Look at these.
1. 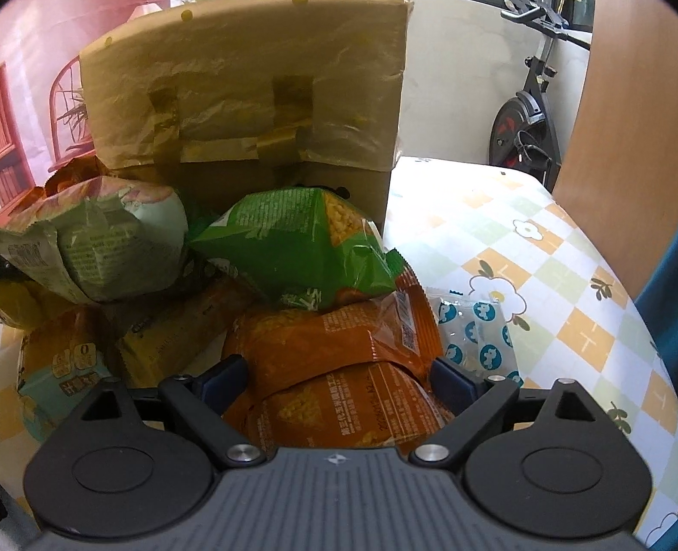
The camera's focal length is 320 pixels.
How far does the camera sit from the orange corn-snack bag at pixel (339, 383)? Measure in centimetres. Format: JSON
{"answer_cm": 10.8}

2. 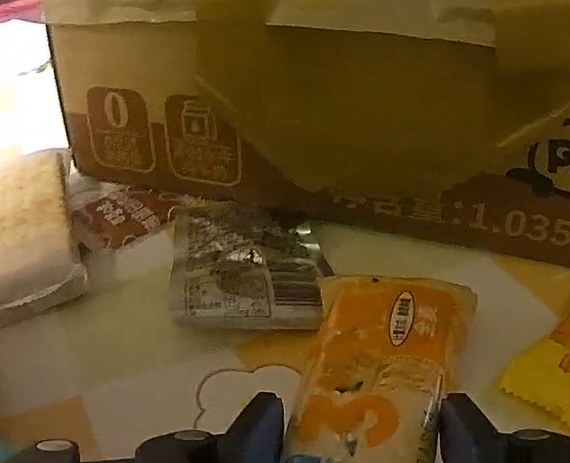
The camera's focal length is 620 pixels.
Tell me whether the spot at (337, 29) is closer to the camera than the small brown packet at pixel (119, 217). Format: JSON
{"answer": true}

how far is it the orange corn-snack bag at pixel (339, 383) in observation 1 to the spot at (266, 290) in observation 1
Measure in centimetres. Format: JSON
{"answer_cm": 5.8}

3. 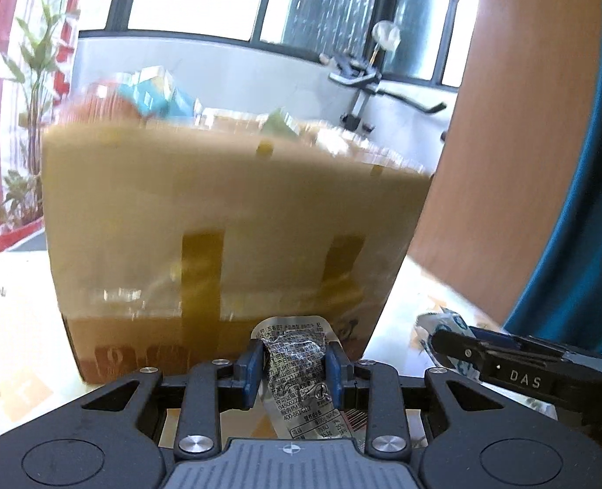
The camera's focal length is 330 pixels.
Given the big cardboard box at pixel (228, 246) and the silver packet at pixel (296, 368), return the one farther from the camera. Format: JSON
{"answer": "big cardboard box"}

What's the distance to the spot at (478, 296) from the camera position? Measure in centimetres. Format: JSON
{"answer_cm": 55.2}

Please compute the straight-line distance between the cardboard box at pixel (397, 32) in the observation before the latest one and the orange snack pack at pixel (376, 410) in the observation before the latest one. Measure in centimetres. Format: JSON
{"answer_cm": 13.6}

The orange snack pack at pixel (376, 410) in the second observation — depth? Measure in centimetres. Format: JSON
{"answer_cm": 12.9}

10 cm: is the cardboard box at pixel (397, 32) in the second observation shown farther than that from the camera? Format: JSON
{"answer": true}

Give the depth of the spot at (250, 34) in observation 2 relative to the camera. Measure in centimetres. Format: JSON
{"answer_cm": 23.0}

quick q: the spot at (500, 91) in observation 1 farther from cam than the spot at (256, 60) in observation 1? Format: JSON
{"answer": true}

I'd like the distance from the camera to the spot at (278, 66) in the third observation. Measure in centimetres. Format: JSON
{"answer_cm": 153.1}

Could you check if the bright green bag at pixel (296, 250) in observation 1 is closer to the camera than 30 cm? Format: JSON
{"answer": true}

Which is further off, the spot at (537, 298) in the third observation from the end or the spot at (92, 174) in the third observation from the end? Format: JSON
{"answer": "spot at (537, 298) in the third observation from the end"}

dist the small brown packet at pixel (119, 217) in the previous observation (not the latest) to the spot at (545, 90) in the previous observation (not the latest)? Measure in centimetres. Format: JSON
{"answer_cm": 19.2}

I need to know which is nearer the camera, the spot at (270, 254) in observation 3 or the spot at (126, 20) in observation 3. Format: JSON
{"answer": "spot at (270, 254) in observation 3"}

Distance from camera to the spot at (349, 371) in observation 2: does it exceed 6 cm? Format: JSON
{"answer": true}

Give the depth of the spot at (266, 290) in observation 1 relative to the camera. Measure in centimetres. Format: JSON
{"answer_cm": 14.4}

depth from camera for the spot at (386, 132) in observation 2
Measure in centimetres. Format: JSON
{"answer_cm": 23.3}

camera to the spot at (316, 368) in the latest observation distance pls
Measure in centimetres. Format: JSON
{"answer_cm": 12.9}

